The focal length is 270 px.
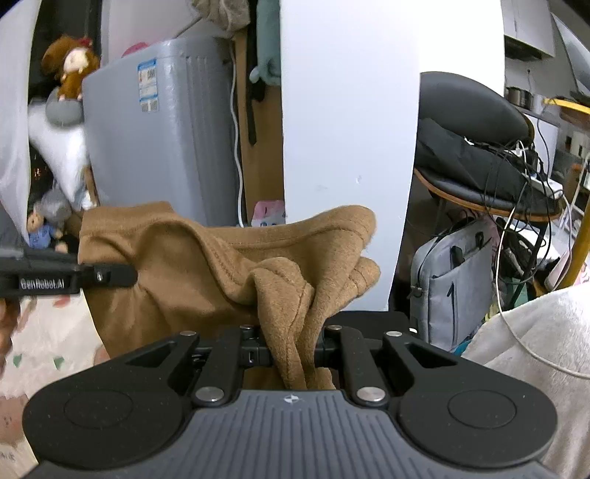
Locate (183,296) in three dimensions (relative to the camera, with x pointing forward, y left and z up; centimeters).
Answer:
(18.2, 7.7, -3.2)

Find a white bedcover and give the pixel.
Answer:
(534, 332)

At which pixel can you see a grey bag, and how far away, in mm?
(453, 287), 558 mm

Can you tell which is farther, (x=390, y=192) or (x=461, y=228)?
(x=461, y=228)

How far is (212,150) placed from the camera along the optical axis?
793mm

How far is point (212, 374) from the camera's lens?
64mm

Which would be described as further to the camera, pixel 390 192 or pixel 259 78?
pixel 259 78

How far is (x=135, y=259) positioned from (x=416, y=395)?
22.3 centimetres

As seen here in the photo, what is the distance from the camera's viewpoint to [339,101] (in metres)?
0.411

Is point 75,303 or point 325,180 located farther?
point 75,303

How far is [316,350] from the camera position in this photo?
0.310ft

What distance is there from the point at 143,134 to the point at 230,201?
1.284 feet

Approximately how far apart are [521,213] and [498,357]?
1.454ft

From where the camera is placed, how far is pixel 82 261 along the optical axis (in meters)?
0.176

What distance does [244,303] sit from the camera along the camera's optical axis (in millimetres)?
157

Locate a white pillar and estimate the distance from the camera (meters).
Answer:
[350, 128], 0.431 meters

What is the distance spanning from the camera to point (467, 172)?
50.5cm

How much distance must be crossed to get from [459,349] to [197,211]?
757 mm

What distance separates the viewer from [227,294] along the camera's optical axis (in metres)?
0.159

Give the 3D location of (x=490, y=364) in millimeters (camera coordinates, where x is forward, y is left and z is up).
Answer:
(243, -234, -134)
